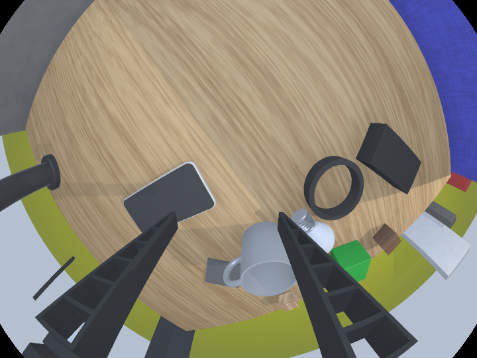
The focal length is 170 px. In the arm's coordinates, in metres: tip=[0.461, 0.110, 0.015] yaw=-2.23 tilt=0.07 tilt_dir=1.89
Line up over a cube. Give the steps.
Cube: pixel (352, 259)
Going straight down, the gripper lands at: (235, 180)
Error right in the image ≈ 0.198 m
Error up in the image ≈ -0.124 m
Image right, in the arm's axes = (cos(yaw), sin(yaw)) = (cos(-2.23), sin(-2.23)) = (-0.612, -0.790)
Image up, in the arm's axes = (-sin(yaw), cos(yaw)) = (0.790, -0.612)
Move = error right * image right + error up * image up = 0.198 * (-0.612, -0.790) + (-0.124) * (0.790, -0.612) = (-0.219, -0.081) m
Goal = tip + move = (0.461, 0.110) + (-0.219, -0.081) = (0.242, 0.029) m
Distance to move = sqrt((-0.219)^2 + (-0.081)^2) = 0.233 m
Already lined up (within 0.02 m)? 0.233 >= 0.02, so no
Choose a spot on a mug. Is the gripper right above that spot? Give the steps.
Mug: pixel (258, 252)
Going straight down, the gripper lands at: (235, 180)
Error right in the image ≈ 0.031 m
Error up in the image ≈ -0.070 m
Image right, in the arm's axes = (cos(yaw), sin(yaw)) = (cos(-2.23), sin(-2.23)) = (-0.612, -0.790)
Image up, in the arm's axes = (-sin(yaw), cos(yaw)) = (0.790, -0.612)
Move = error right * image right + error up * image up = 0.031 * (-0.612, -0.790) + (-0.070) * (0.790, -0.612) = (-0.074, 0.018) m
Goal = tip + move = (0.461, 0.110) + (-0.074, 0.018) = (0.387, 0.128) m
Distance to move = sqrt((-0.074)^2 + 0.018^2) = 0.076 m
Lined up (within 0.02 m)? 0.076 >= 0.02, so no
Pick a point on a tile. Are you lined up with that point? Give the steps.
Tile: pixel (218, 270)
Going straight down, the gripper lands at: (235, 180)
Error right in the image ≈ -0.033 m
Error up in the image ≈ -0.173 m
Image right, in the arm's axes = (cos(yaw), sin(yaw)) = (cos(-2.23), sin(-2.23)) = (-0.612, -0.790)
Image up, in the arm's axes = (-sin(yaw), cos(yaw)) = (0.790, -0.612)
Move = error right * image right + error up * image up = -0.033 * (-0.612, -0.790) + (-0.173) * (0.790, -0.612) = (-0.116, 0.132) m
Goal = tip + move = (0.461, 0.110) + (-0.116, 0.132) = (0.345, 0.242) m
Distance to move = sqrt((-0.116)^2 + 0.132^2) = 0.176 m
Lined up (within 0.02 m)? 0.176 >= 0.02, so no
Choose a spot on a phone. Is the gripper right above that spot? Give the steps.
Phone: pixel (171, 195)
Going straight down, the gripper lands at: (235, 180)
Error right in the image ≈ -0.095 m
Error up in the image ≈ -0.023 m
Image right, in the arm's axes = (cos(yaw), sin(yaw)) = (cos(-2.23), sin(-2.23)) = (-0.612, -0.790)
Image up, in the arm's axes = (-sin(yaw), cos(yaw)) = (0.790, -0.612)
Move = error right * image right + error up * image up = -0.095 * (-0.612, -0.790) + (-0.023) * (0.790, -0.612) = (0.040, 0.089) m
Goal = tip + move = (0.461, 0.110) + (0.040, 0.089) = (0.501, 0.199) m
Distance to move = sqrt(0.040^2 + 0.089^2) = 0.098 m
Lined up (within 0.02 m)? 0.098 >= 0.02, so no
